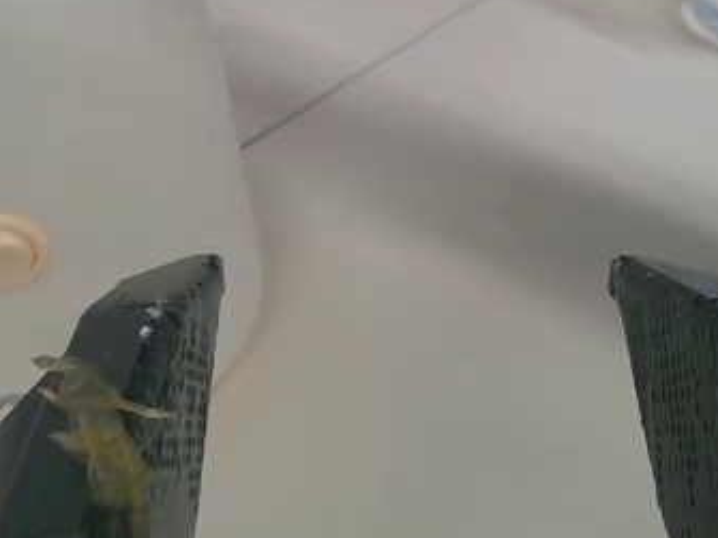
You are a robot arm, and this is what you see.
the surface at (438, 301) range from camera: 29 centimetres
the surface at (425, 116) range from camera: 38 centimetres
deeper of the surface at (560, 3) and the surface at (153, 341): the surface at (560, 3)
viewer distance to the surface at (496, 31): 44 centimetres
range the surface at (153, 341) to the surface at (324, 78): 34 centimetres
